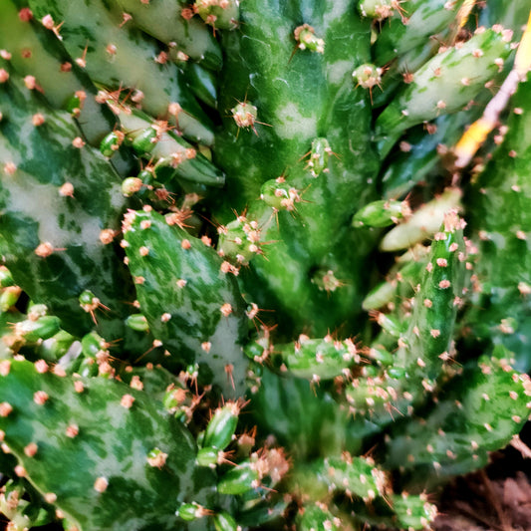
gripper opening for the cactus segment at (x=187, y=297) = 2.4cm
the cactus segment at (x=187, y=297) size along longest axis = 5.3cm
the young cactus bud at (x=382, y=213) span across = 0.8cm
length (the young cactus bud at (x=382, y=213)) = 1.7cm
measured depth of the cactus segment at (x=187, y=297) = 21.7cm
point-to-point distance the young cactus bud at (x=382, y=213)–the cactus segment at (x=187, y=297) = 6.4cm
viewer distance to the young cactus bud at (x=382, y=213) = 24.4cm
